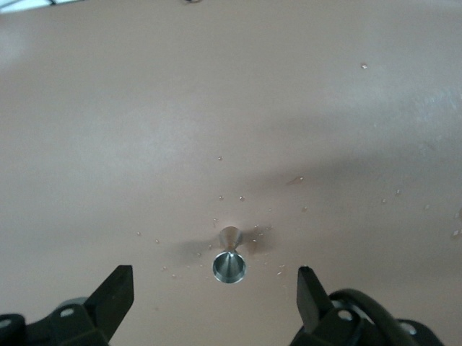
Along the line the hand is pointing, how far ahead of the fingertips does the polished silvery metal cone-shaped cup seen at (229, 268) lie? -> 22.4 centimeters
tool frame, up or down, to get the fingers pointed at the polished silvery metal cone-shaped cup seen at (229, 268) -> down
